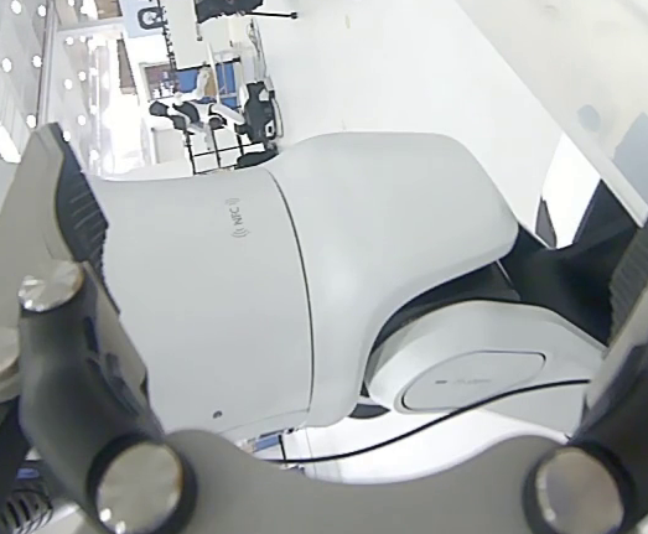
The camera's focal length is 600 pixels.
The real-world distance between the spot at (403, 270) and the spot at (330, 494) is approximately 42 cm.
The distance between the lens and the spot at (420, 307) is 50 cm.
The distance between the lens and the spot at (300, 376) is 49 cm.
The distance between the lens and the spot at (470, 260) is 51 cm.
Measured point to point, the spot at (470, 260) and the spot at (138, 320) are 26 cm apart.
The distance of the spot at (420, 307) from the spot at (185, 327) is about 18 cm.
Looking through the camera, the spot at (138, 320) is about 44 cm away.
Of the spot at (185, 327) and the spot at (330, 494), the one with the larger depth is the spot at (185, 327).
